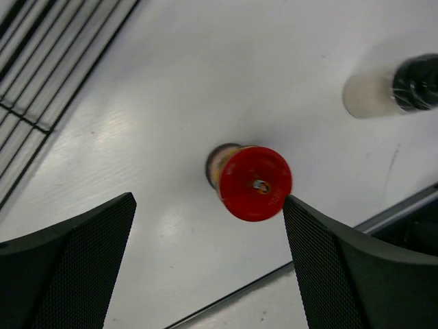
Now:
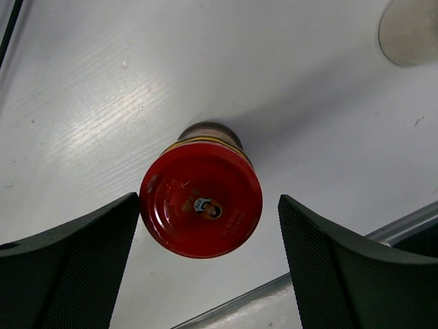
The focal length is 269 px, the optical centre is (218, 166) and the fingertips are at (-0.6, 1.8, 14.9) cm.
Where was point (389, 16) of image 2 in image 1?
[349, 86]
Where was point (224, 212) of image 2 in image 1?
[271, 189]
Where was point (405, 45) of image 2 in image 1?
[360, 105]
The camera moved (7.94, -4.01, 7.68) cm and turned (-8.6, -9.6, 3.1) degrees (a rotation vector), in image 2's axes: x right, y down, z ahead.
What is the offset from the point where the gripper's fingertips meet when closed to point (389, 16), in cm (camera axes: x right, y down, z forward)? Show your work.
Match in image 1: (349, 86)
Lens distortion: small, but the parallax is too slight for a reliable depth
Depth ≈ 22.3 cm
Right of the camera ≈ 14.4 cm
Down from the camera ≈ -12.6 cm
From the fingertips = (right, down, depth) − fingertips = (14.4, -12.6, 22.3) − (-0.6, 1.8, 14.9) = (15.0, -14.4, 7.4) cm
Between the fingers? no
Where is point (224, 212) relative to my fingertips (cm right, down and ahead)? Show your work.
Match in image 1: (271, 189)
Lens distortion: small
With the camera's turn undone = (271, 189) rotated by (8.6, 9.6, -3.1) degrees = (320, 144)
Disparity in x = 320 − 224 = 96 px
Pixels from centre = 320 − 218 = 102 px
Depth = (focal length × move right − pixels from centre × move ahead) / disparity = (269 × 7.94 − 102 × 7.68) / 96 = (2135.86 − 783.36) / 96 = 1352.5 / 96 = 14.1 cm
Right of the camera = (x − centre x) × depth / focal length = (224 − 218) × 14.1 / 269 = 0.3 cm
Down from the camera = (y − centre y) × depth / focal length = (212 − 166) × 14.1 / 269 = 2.4 cm
From the fingertips = (right, down, depth) − fingertips = (0.3, 2.4, 14.1) − (-0.6, 1.8, 14.9) = (0.9, 0.6, -0.8) cm
Between the fingers? yes
